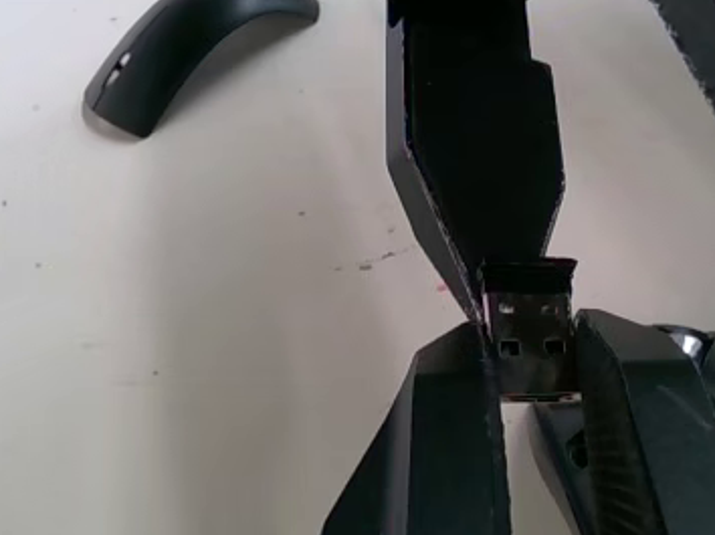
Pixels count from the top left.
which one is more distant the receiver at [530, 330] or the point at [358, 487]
the receiver at [530, 330]

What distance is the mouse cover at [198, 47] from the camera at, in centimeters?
36.3 centimeters

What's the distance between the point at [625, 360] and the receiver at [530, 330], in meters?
0.024 meters

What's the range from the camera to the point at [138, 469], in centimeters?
24.1 centimeters

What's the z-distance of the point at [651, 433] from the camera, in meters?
0.068 meters

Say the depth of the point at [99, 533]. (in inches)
9.1 inches

